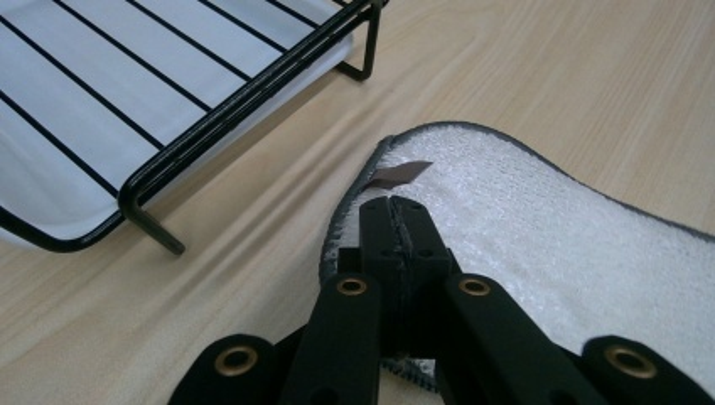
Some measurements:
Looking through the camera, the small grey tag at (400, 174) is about 5.2 in away.
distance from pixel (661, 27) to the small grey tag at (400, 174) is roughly 7.4 in
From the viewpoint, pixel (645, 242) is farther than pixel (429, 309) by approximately 2.4 in.
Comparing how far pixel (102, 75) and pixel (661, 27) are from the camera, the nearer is pixel (102, 75).
